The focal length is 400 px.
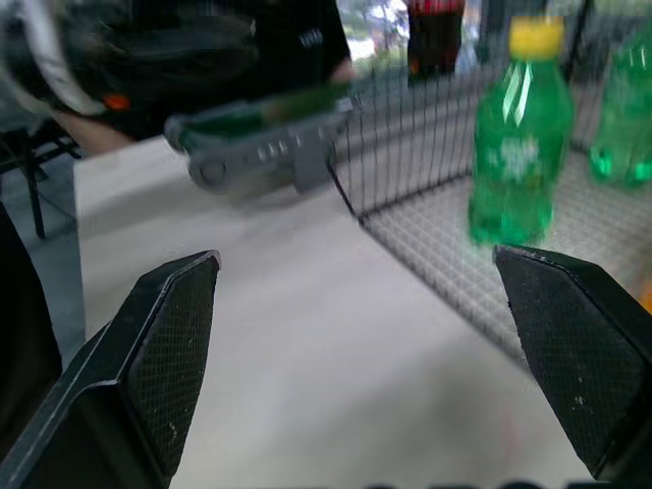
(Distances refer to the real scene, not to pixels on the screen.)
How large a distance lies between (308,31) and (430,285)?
26.82 inches

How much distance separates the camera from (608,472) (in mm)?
64

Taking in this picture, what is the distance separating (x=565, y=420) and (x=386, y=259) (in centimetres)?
24.0

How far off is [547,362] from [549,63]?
8.45 inches

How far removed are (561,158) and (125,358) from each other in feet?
0.905

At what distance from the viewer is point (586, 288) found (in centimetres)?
6.9

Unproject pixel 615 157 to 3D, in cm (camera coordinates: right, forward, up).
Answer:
(24.6, 33.4, 7.1)

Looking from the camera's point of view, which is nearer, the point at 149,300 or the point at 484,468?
the point at 149,300

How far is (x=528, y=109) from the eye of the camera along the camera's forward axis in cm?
23.8

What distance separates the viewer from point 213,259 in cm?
9.7

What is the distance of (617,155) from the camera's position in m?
0.332

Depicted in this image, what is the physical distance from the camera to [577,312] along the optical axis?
0.231ft

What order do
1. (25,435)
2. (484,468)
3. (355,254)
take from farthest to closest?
1. (355,254)
2. (484,468)
3. (25,435)

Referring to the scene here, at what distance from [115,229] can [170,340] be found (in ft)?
1.265

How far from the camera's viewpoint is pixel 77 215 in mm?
445

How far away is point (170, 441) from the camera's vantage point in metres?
0.068

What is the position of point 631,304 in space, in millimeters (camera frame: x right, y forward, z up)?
(50, 65, -10)

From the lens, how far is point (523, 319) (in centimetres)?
9.0

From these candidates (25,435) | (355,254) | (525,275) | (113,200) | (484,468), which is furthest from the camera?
(113,200)

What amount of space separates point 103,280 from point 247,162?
159mm

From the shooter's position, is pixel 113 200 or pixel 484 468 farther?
pixel 113 200

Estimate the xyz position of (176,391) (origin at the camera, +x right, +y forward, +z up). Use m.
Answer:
(-0.026, 0.072, -0.027)

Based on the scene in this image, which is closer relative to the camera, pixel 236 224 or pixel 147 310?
pixel 147 310
